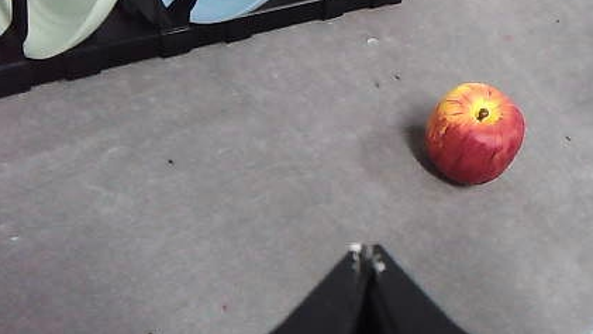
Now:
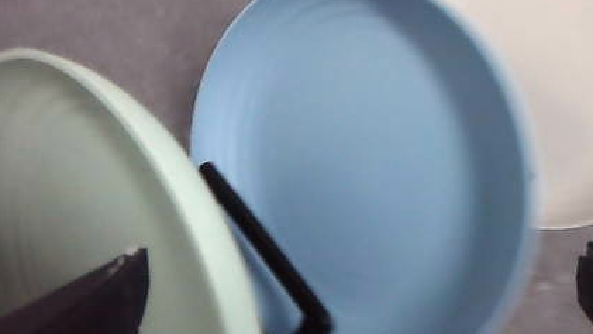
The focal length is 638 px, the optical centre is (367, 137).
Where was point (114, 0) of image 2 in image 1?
out of view
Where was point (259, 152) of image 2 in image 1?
out of view
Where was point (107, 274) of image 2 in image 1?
on the gripper
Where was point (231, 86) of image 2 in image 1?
out of view
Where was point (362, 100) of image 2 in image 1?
out of view
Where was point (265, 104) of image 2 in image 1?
out of view
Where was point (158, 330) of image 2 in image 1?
on the gripper
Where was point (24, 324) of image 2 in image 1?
on the gripper
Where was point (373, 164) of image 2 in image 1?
out of view
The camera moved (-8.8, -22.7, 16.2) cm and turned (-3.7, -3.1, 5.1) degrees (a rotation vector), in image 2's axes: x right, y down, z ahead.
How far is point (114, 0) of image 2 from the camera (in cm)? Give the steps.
Same point in image 1: out of view, so can't triangulate
Estimated depth ≈ 49.3 cm
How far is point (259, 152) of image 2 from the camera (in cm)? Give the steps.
Same point in image 1: out of view, so can't triangulate
Estimated depth ≈ 36.6 cm
